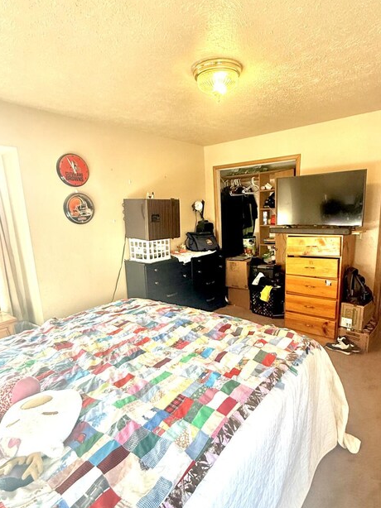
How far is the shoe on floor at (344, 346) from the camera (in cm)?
307.4
